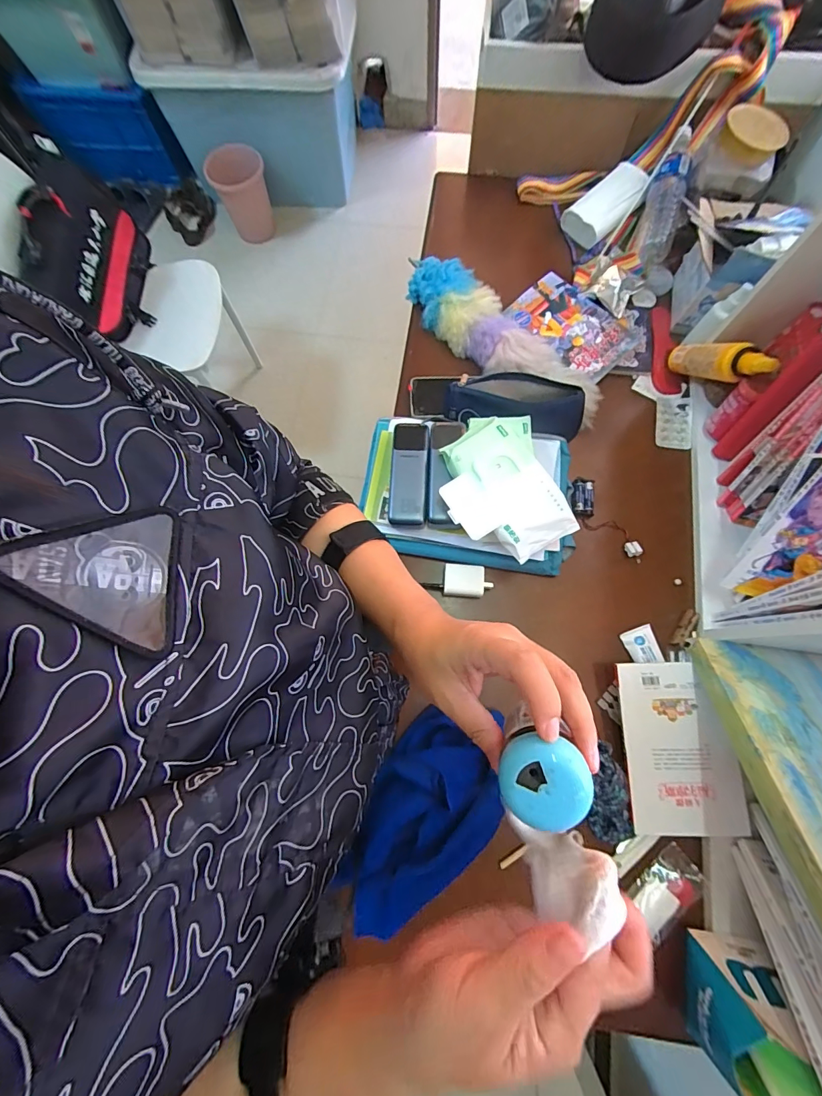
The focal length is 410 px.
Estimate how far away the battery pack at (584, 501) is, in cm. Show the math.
Opposite edges: (582, 477), (581, 519)
Actual size ~ 6.6 cm
Apparent size = sqrt((582 - 581)**2 + (519 - 477)**2) = 42 px
Depth = focal length * actual size / apparent size = 410 * 6.6 / 42 = 64.4 cm
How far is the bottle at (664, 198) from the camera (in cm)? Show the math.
Opposite edges: (688, 127), (643, 270)
Actual size ~ 27.3 cm
Apparent size = sqrt((688 - 643)**2 + (270 - 127)**2) = 150 px
Depth = focal length * actual size / apparent size = 410 * 27.3 / 150 = 74.6 cm
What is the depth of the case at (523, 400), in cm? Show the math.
Opposite edges: (448, 391), (584, 414)
Actual size ~ 21.4 cm
Apparent size = sqrt((584 - 448)**2 + (414 - 391)**2) = 138 px
Depth = focal length * actual size / apparent size = 410 * 21.4 / 138 = 63.6 cm
